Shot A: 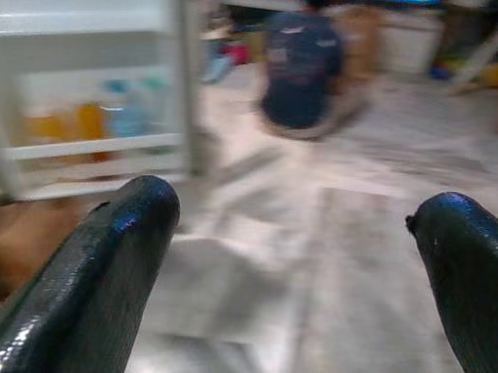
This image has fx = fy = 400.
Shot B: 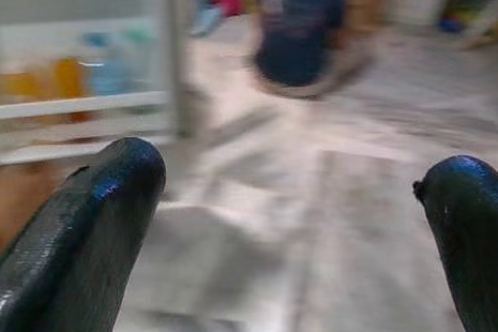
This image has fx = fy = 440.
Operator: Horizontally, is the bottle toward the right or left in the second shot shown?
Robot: Left.
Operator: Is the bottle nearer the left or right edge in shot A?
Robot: Left.
